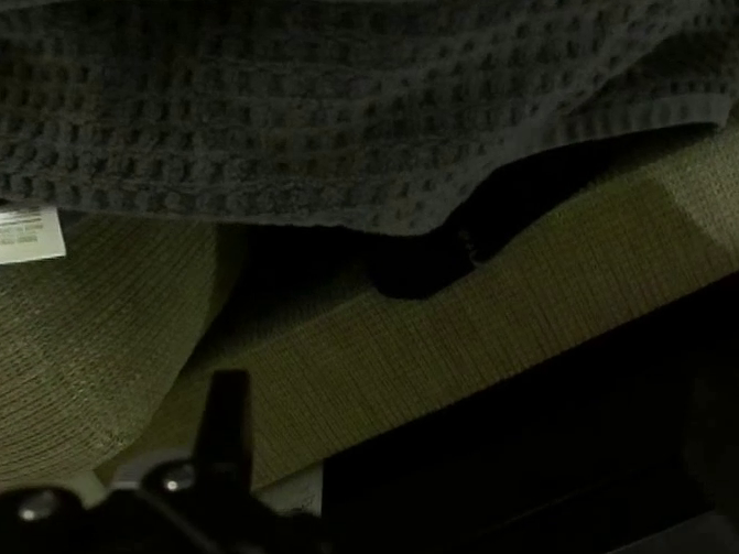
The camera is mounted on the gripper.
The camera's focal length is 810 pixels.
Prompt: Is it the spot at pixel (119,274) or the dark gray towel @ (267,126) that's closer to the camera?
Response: dark gray towel @ (267,126)

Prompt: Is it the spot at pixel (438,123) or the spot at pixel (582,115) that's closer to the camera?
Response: spot at pixel (438,123)

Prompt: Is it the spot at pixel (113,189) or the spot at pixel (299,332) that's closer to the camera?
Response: spot at pixel (113,189)

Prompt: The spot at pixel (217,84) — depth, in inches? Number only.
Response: 13.1

